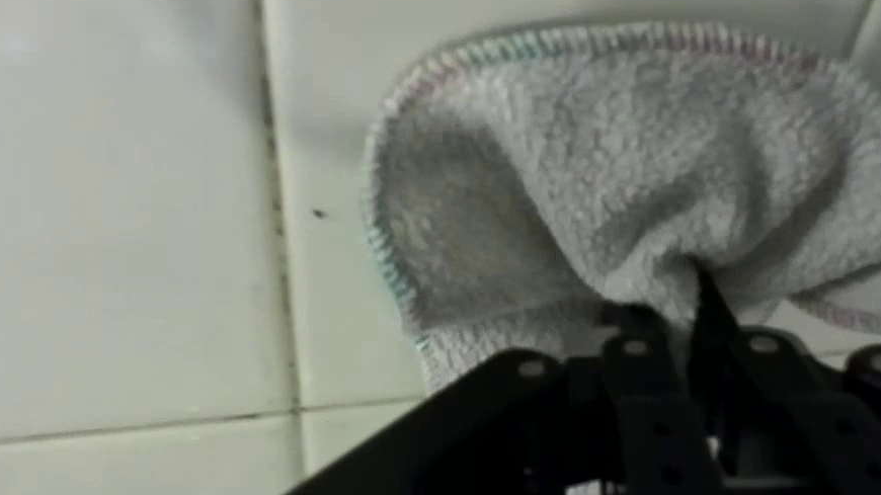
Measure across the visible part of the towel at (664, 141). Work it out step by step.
Real span ~ 5.9 cm
Edge pixels: (650, 22), (688, 330)
Span in pixels = sqrt((688 - 650)**2 + (330 - 22)**2) = 310 px
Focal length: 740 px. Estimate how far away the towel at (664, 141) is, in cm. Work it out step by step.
Depth = focal length * real span / span in pixels = 740 * 5.9 / 310 = 14.1 cm
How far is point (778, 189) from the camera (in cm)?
14.9
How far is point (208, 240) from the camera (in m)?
0.140
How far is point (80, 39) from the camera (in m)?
0.112
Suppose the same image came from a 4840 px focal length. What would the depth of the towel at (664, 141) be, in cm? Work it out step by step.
Depth = focal length * real span / span in pixels = 4840 * 5.9 / 310 = 92.1 cm
